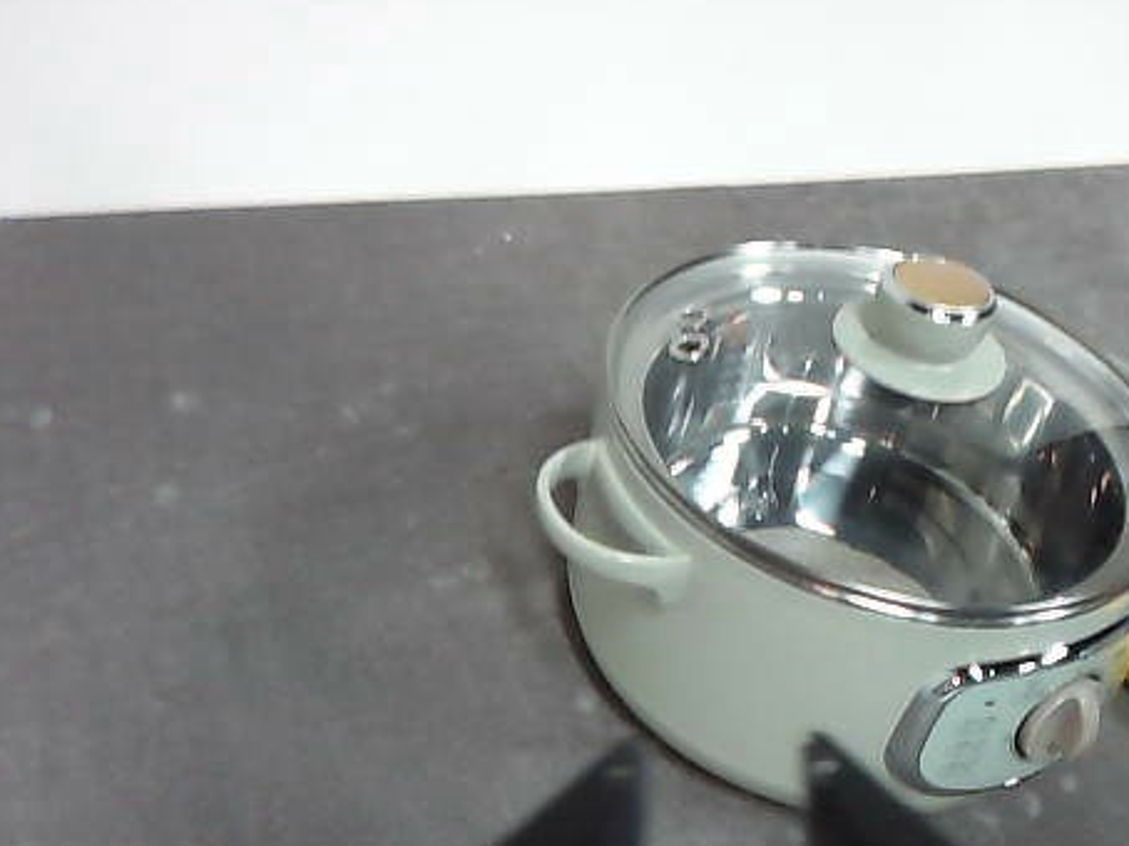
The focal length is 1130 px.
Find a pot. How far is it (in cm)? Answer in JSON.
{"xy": [874, 518], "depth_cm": 57.8}
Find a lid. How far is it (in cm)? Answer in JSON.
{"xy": [809, 431], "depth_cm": 55.5}
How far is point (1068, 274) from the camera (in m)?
0.882
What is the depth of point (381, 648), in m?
0.496
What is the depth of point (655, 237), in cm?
80.6
